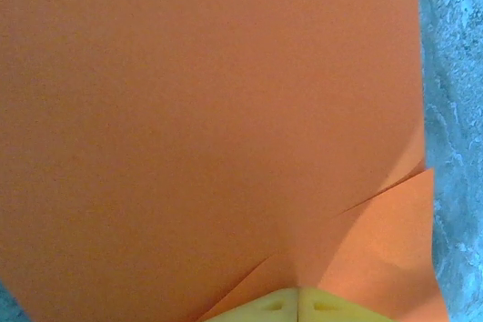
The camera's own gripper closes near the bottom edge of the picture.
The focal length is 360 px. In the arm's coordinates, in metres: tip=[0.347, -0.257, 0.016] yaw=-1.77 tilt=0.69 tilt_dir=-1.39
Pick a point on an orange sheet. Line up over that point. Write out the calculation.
Orange sheet: at (209, 116)
Going straight down, the gripper lands at: (290, 305)
Gap right in the image ≈ -0.020 m
Gap up in the image ≈ 0.051 m
Image right, in the arm's axes = (cos(yaw), sin(yaw)) = (cos(-1.77), sin(-1.77)) = (-0.198, -0.980)
Image up, in the arm's axes = (-sin(yaw), cos(yaw)) = (0.980, -0.198)
Move = gap right · image right + gap up · image up = -0.020 · (-0.198, -0.980) + 0.051 · (0.980, -0.198) = (0.054, 0.010) m
Goal = tip + move = (0.347, -0.257) + (0.054, 0.010) = (0.401, -0.247) m
Length of the move = √(0.054² + 0.010²) = 0.055 m
Lined up to begin with (within 0.02 m)? 0.055 ≥ 0.02, so no
